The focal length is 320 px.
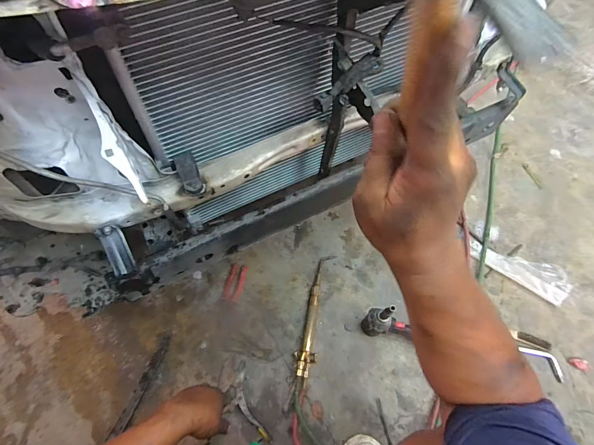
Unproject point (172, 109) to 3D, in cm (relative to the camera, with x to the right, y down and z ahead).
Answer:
(-19.7, -17.5, 49.2)

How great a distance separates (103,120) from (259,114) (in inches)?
10.62

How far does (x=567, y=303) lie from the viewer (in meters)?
1.015

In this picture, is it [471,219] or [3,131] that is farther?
[471,219]

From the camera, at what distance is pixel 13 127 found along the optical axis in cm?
36.5

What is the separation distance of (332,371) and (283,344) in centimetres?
15.2

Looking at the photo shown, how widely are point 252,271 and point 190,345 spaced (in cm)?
27.8

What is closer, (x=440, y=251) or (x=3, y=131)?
(x=440, y=251)

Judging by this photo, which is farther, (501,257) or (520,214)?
(520,214)

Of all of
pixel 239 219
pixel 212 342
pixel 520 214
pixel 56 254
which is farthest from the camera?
pixel 520 214

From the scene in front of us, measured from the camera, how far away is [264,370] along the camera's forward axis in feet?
2.879

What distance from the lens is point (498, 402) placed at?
331mm

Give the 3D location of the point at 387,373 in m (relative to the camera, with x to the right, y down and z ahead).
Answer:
(0.235, 0.403, 0.859)

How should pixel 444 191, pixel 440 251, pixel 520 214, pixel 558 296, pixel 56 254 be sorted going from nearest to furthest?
1. pixel 444 191
2. pixel 440 251
3. pixel 56 254
4. pixel 558 296
5. pixel 520 214

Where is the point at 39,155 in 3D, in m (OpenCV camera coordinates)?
(-0.342, -0.089, 0.403)

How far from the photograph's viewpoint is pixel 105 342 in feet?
2.778

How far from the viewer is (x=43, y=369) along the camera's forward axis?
2.670 feet

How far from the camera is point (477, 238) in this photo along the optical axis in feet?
3.558

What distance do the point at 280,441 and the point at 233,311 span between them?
0.352 metres

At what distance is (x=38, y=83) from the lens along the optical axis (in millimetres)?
375

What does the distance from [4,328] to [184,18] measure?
3.155 ft

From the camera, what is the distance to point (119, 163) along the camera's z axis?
1.270ft

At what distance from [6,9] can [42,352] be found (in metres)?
0.940
